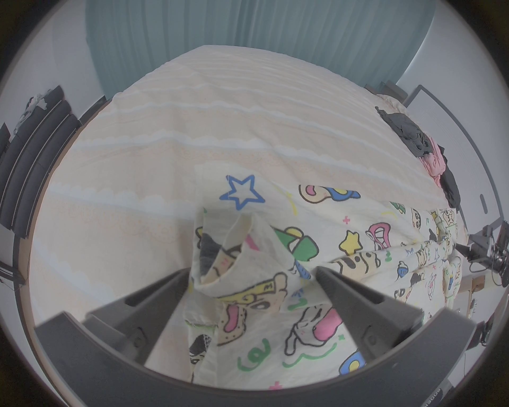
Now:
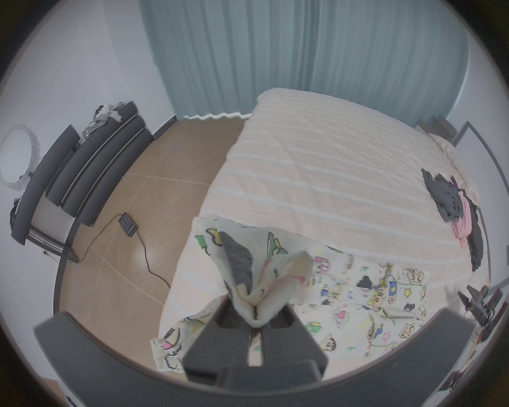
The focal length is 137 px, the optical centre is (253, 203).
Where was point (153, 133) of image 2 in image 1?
[79, 117]
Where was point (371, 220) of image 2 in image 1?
[323, 120]
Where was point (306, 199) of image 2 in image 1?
[204, 95]
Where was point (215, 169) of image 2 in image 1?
hidden
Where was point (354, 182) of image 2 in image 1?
[289, 87]
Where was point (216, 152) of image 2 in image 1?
hidden
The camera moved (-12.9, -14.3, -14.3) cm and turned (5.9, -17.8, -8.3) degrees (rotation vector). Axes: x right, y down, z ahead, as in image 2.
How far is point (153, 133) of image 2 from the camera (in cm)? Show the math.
Same point in image 1: (79, 117)
Lens distortion: too large to triangulate
Estimated depth: about 128.7 cm
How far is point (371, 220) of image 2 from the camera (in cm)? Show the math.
Same point in image 1: (323, 120)
Lens distortion: too large to triangulate
Estimated depth: about 29.7 cm
